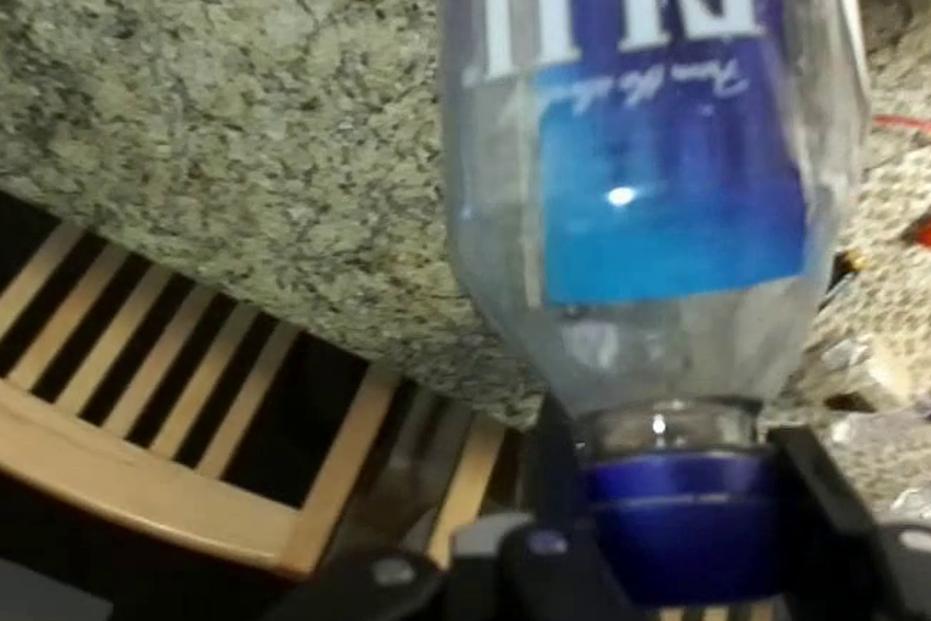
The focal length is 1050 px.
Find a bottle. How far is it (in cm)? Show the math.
Pixel: (650, 5)
Opposite edges: (449, 243), (834, 238)
Apparent size = √((834 - 449)² + (243 - 238)²) = 385 px
True size ≈ 5.7 cm
Distance = focal length · true size / apparent size = 1050 · 5.7 / 385 = 15.5 cm
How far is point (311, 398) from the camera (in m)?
0.954
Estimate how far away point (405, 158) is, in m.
0.669
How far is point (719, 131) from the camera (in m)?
0.142
